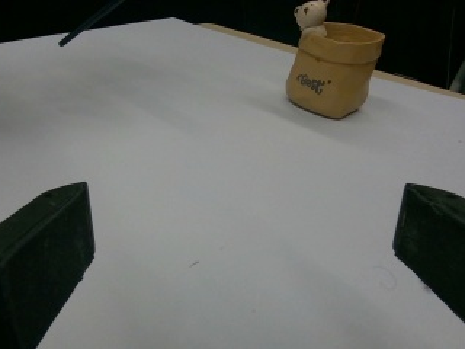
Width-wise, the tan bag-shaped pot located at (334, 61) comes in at 73 mm.
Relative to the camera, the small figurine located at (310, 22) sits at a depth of 297 mm.
